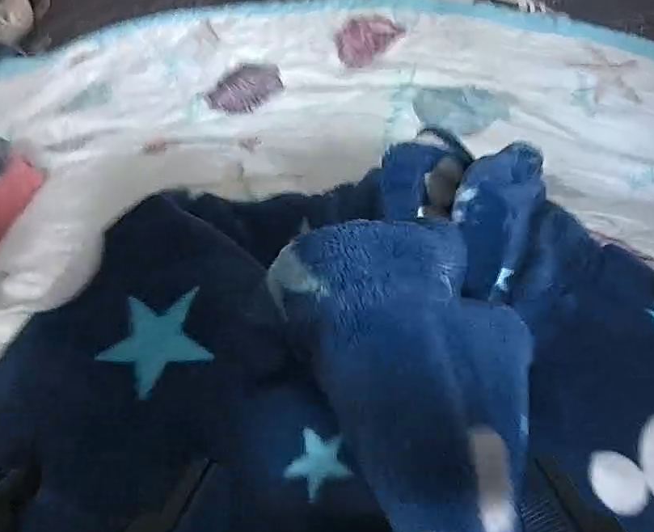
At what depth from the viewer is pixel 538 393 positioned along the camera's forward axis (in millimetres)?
190

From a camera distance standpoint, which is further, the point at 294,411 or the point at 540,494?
the point at 294,411

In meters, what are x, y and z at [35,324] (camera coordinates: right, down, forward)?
(-0.149, 0.024, 0.221)

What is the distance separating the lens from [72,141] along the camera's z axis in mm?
566

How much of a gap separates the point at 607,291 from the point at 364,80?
0.417 metres

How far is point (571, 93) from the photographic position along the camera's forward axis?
19.99 inches

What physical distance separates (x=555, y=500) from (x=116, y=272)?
0.709ft

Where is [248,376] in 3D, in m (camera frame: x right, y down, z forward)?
(-0.030, 0.041, 0.183)

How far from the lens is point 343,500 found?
0.483 feet

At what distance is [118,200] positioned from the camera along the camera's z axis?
1.204 ft

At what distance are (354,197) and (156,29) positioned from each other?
0.678 m

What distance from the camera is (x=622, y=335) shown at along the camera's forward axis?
0.207m

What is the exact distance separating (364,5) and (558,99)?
0.292 meters

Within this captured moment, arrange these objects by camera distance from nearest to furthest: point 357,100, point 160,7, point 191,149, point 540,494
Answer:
1. point 540,494
2. point 191,149
3. point 357,100
4. point 160,7

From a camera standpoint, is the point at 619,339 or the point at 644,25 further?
the point at 644,25

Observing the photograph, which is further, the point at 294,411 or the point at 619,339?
the point at 619,339

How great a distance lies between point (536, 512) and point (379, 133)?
0.484 m

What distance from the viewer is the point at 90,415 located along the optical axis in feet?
0.593

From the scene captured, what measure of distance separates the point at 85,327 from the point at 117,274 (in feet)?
0.103

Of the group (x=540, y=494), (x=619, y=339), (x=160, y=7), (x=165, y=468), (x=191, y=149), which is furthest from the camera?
(x=160, y=7)

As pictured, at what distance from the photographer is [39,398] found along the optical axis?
0.187 meters

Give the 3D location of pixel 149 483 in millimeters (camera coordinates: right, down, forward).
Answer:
(-66, 76, 161)

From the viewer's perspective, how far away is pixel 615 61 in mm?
521
